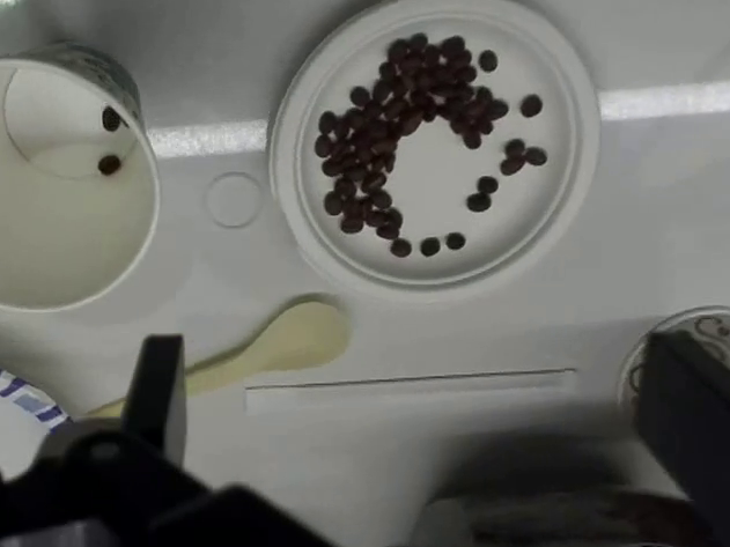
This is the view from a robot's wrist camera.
- the white plate at x=555, y=223 distance to camera: 421 mm
- which farther the spot at x=524, y=396 vs the spot at x=219, y=231: the spot at x=524, y=396
- point-to-point distance the spot at x=369, y=424–the spot at x=219, y=231: 138 mm
- the pale cream spoon at x=295, y=339 observed depth: 428 mm
- estimated depth of the spot at x=24, y=24: 350 mm
- the pale cream spoon at x=295, y=339 / the white plate at x=555, y=223 distance: 138 mm
- measured depth of the spot at x=604, y=161: 419 mm
- Distance (the spot at x=604, y=161, the spot at x=356, y=346): 149 mm
